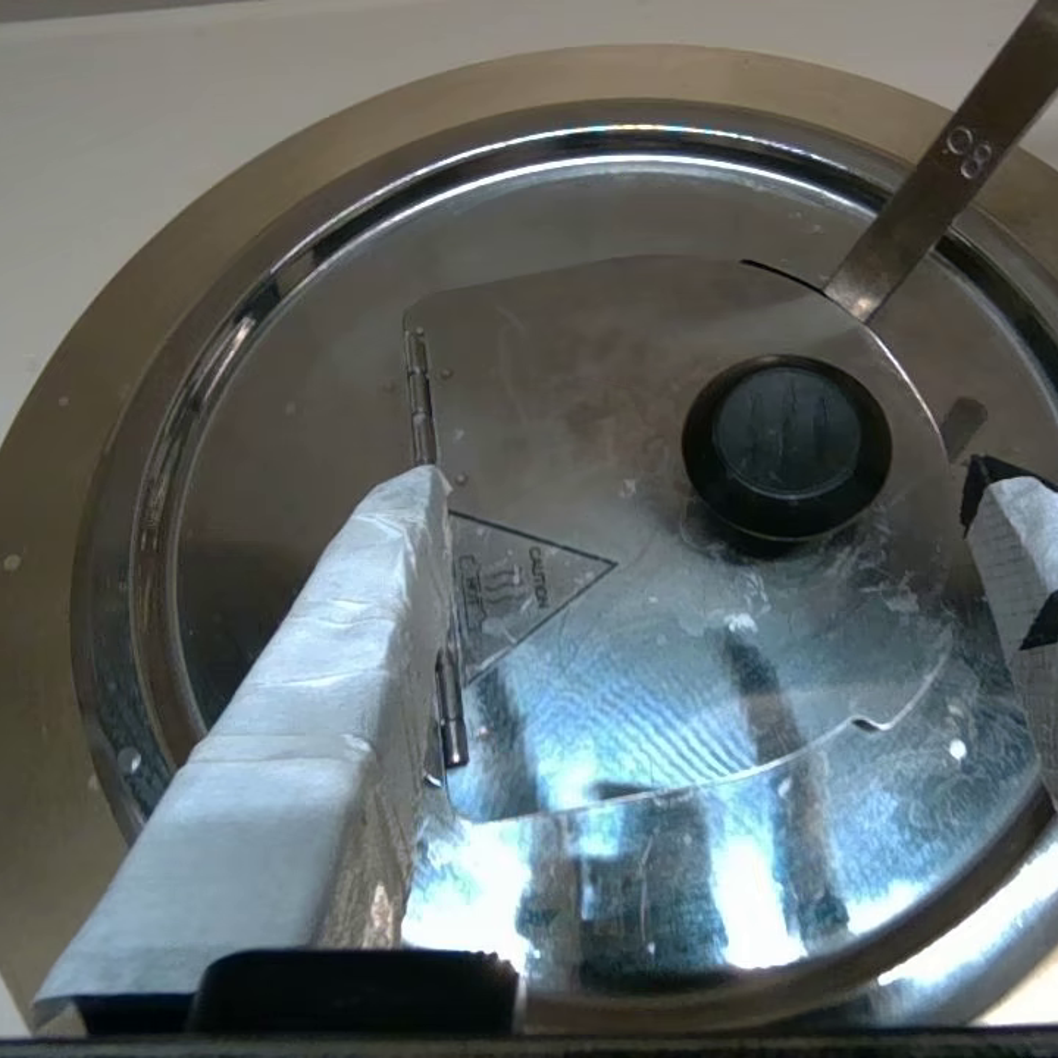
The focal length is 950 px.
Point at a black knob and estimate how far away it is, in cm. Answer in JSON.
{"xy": [789, 440], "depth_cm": 19.4}
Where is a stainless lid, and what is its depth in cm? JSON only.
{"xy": [604, 660], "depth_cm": 19.7}
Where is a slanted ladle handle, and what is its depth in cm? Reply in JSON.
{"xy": [957, 162], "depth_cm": 19.9}
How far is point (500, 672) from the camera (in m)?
0.197
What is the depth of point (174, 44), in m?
0.282
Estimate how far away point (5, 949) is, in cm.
17.5
